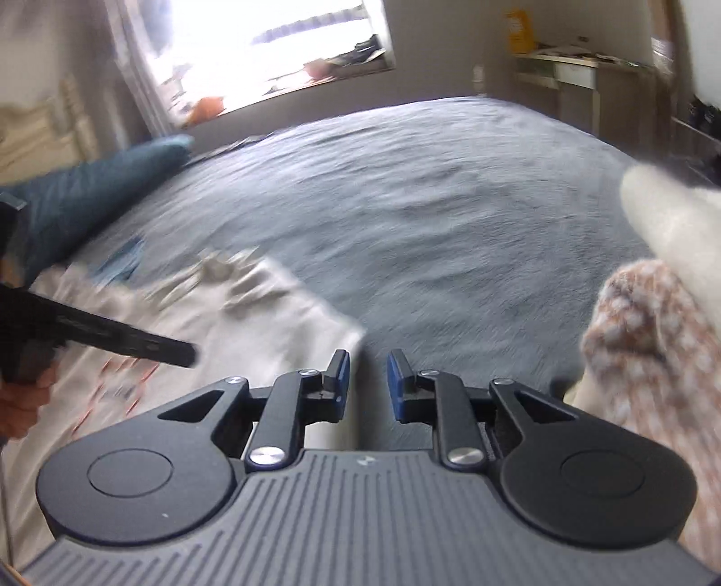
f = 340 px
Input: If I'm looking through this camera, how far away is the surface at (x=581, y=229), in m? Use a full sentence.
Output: Along the camera's viewing axis, the surface at (x=581, y=229) is 0.367m out.
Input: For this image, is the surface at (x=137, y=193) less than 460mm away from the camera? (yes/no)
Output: No
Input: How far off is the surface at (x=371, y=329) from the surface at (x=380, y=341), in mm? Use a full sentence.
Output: Measured point to point, the surface at (x=380, y=341) and the surface at (x=371, y=329) are 18mm apart.
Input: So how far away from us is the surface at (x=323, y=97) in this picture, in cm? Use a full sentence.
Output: Relative to the camera, the surface at (x=323, y=97) sits at a depth of 169.4cm.
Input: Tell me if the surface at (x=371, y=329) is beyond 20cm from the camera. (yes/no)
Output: Yes
